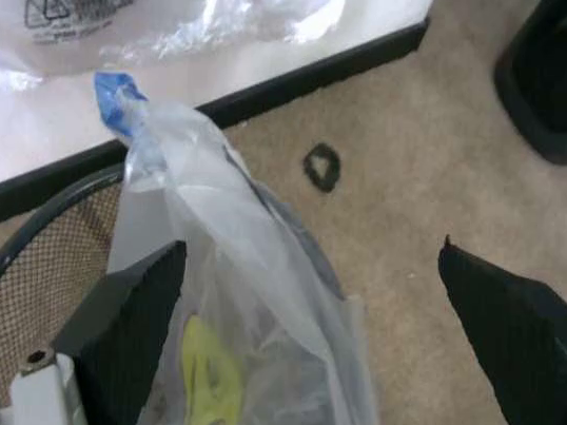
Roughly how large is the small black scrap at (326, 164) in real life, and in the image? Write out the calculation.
Physical size: about 6.2 cm
Edge pixels: (310, 181), (337, 154)
Apparent size = sqrt((337 - 310)^2 + (181 - 154)^2) = 38 px
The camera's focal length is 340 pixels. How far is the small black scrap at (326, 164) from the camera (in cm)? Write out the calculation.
Distance = focal length * physical size / apparent size = 340 * 6.2 / 38 = 55.5 cm
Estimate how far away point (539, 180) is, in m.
0.612
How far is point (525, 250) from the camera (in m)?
0.562
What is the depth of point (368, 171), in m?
0.567
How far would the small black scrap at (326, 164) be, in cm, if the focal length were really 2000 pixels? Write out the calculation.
Distance = focal length * physical size / apparent size = 2000 * 6.2 / 38 = 326.3 cm
